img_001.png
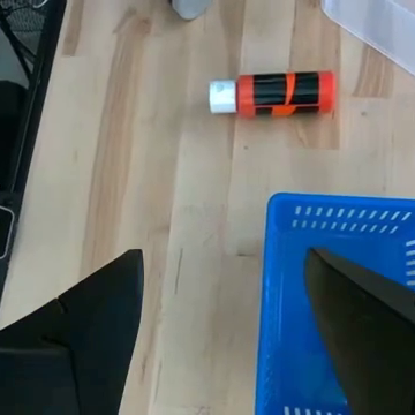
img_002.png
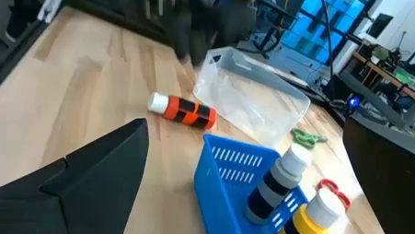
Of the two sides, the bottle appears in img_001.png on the right.
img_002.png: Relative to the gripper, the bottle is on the right.
